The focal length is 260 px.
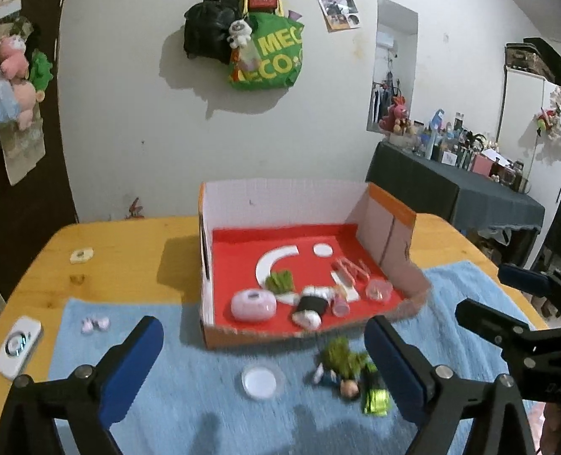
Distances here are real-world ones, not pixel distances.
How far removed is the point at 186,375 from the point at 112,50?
1.449 metres

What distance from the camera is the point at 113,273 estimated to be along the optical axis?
0.331m

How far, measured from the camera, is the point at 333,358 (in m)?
0.225

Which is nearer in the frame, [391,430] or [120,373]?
[120,373]

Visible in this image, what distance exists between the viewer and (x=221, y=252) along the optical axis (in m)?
0.393

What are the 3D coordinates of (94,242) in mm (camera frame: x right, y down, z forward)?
(-349, 23, 394)

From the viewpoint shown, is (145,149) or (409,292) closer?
(409,292)

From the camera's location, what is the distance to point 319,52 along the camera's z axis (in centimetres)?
108.7

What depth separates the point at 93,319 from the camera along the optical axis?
0.238m

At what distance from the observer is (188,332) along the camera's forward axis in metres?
0.258

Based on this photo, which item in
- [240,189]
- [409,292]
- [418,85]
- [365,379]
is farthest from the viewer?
[418,85]

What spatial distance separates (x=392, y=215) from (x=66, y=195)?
160.6 cm

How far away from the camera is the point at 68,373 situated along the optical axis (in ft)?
0.569

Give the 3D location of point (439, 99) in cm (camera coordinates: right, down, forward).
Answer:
(102.9, -83.9, 128.2)

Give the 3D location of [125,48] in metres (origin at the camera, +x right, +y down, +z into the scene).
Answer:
(-0.742, -0.921, 0.878)

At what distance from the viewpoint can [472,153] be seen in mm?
1195

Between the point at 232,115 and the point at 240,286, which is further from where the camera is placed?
the point at 232,115

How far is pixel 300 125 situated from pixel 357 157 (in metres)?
0.394

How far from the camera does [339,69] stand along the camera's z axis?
115.0 cm

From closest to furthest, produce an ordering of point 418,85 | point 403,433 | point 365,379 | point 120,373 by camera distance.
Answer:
point 120,373 → point 403,433 → point 365,379 → point 418,85

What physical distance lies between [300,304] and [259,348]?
0.070m

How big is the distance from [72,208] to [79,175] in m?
0.219

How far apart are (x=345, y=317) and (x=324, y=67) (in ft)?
4.161
